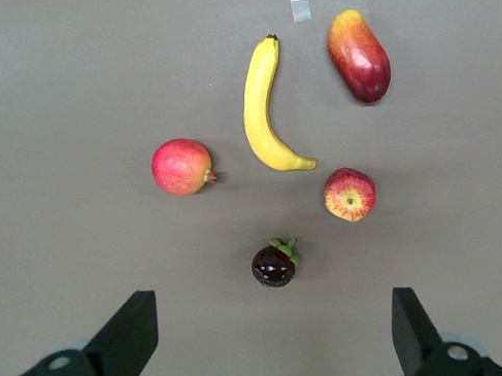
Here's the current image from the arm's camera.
Query: Ignoring the half of the frame that the apple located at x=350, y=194 is in, which half remains to look at, right or left?
Result: Left.
Query: With a left-right mirroring error, which side of the gripper would the apple show up on in the camera image, right or left?
Result: Left.
Query: To keep the elongated red-yellow fruit located at x=359, y=58 from colliding with the banana, which sideways direction in the image should it not be moved, left or right?
Result: Left.
Query: Spin the picture a full turn in its own plane. Which side of the banana is the elongated red-yellow fruit located at x=359, y=58 on then, left or right?
Result: Right.
